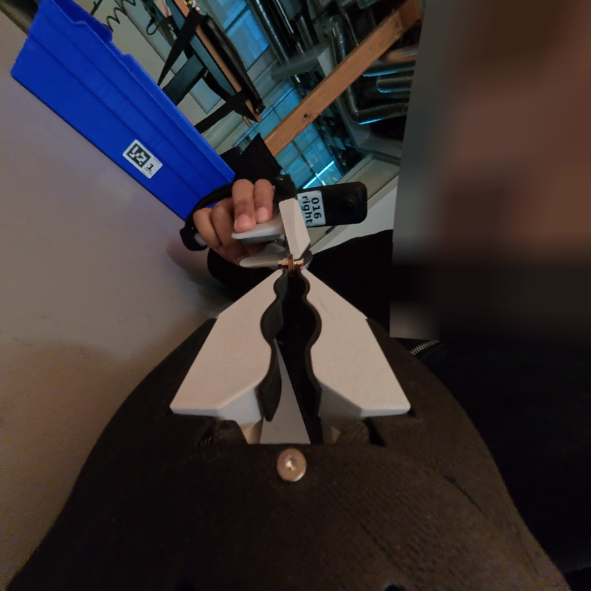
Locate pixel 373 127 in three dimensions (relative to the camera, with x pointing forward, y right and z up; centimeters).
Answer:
(402.1, 127.0, 271.8)

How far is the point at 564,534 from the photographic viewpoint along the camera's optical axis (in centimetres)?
17.1

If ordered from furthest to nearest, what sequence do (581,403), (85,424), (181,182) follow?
(181,182), (581,403), (85,424)

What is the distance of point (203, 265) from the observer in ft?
1.189

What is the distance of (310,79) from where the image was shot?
4288 millimetres

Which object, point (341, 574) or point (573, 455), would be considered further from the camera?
point (573, 455)

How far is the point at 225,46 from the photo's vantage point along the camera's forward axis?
46.44 inches

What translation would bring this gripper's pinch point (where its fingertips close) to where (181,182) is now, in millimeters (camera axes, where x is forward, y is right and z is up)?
(223, -172, 157)

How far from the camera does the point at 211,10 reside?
15.182 feet

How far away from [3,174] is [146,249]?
0.359ft

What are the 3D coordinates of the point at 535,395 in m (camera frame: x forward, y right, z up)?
(0.218, 0.212, -0.088)

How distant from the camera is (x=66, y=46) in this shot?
26.8 cm

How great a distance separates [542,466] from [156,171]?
1.737ft

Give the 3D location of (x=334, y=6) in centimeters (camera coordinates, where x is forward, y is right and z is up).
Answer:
(319.1, 50.1, 372.1)

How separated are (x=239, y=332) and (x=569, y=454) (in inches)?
10.73

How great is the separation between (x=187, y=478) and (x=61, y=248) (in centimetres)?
21.3

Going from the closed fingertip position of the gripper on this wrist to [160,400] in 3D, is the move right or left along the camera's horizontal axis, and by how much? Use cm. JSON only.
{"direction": "left", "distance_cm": 3.6}

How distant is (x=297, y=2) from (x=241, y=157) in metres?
3.539

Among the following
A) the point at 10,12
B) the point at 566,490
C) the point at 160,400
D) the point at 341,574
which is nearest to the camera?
the point at 341,574

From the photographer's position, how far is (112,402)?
5.57 inches

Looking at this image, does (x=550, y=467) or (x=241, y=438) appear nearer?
(x=241, y=438)

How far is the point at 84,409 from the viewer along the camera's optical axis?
128 millimetres

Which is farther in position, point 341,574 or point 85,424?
point 85,424

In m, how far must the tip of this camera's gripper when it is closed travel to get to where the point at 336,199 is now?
0.165

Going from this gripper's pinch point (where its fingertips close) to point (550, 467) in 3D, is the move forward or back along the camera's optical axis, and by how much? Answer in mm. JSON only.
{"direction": "forward", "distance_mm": 38}

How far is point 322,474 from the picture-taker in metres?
0.049

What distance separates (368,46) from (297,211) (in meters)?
3.199
